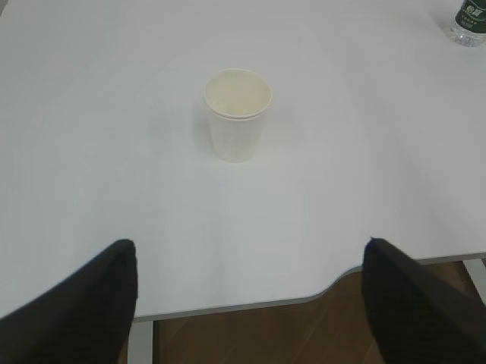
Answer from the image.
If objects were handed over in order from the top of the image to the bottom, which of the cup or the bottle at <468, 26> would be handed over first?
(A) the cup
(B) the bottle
B
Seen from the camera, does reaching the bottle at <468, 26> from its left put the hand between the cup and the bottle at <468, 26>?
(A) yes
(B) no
A
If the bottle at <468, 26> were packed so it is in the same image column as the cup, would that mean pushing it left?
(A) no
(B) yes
B
